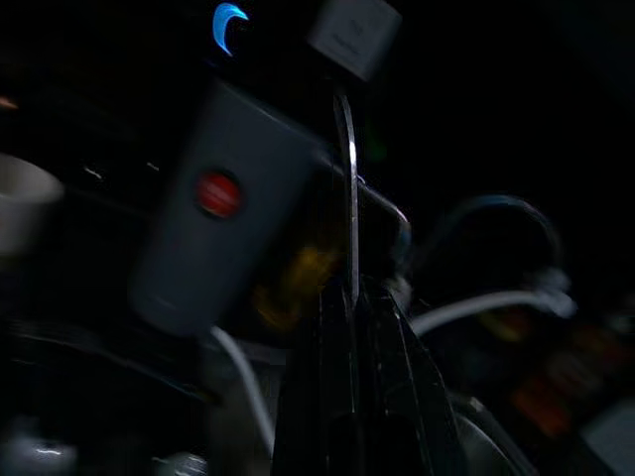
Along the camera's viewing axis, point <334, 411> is 6.6cm out.
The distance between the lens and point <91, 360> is 32.7cm.
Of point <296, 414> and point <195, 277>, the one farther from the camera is point <195, 277>.
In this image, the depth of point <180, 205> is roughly 34.8cm.
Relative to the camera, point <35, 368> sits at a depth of 29.0cm.
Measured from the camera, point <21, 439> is 23.7cm away.
